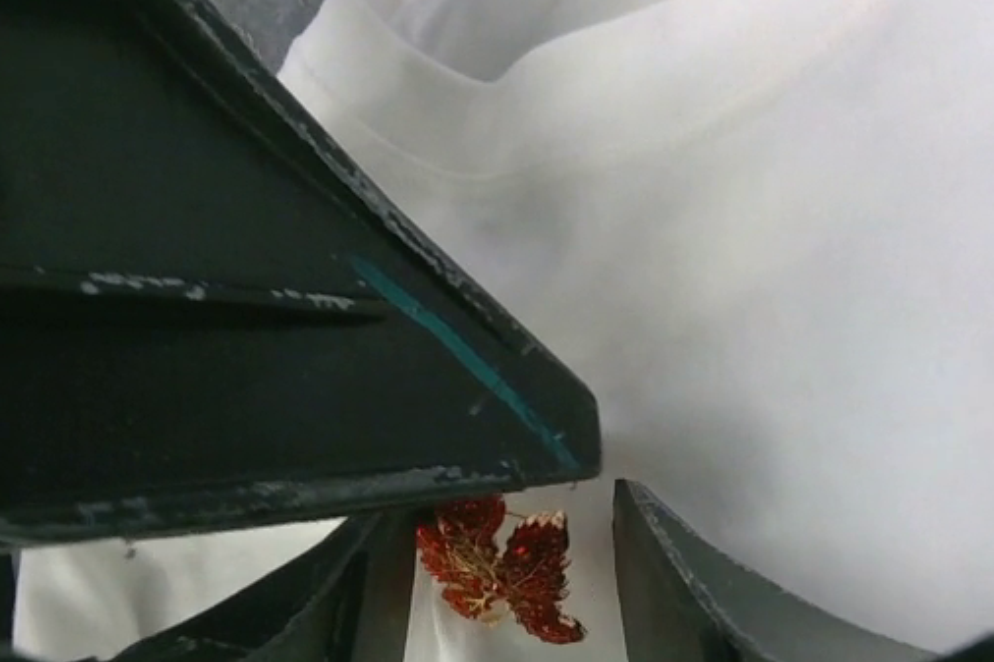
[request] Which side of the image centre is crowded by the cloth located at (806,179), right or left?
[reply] right
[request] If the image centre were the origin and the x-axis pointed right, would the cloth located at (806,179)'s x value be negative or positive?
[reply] positive
